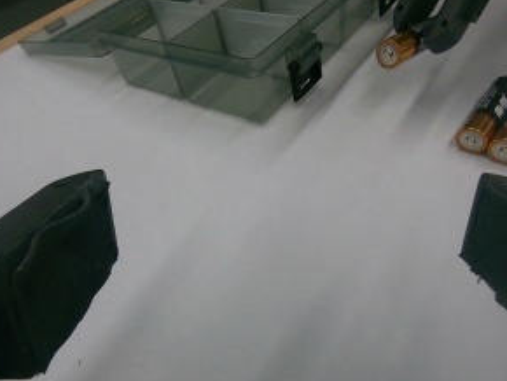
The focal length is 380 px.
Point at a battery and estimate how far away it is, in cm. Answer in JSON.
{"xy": [486, 117], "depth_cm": 17.8}
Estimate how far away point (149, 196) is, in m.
0.197
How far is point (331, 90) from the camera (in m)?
0.236
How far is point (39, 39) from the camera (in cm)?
35.0
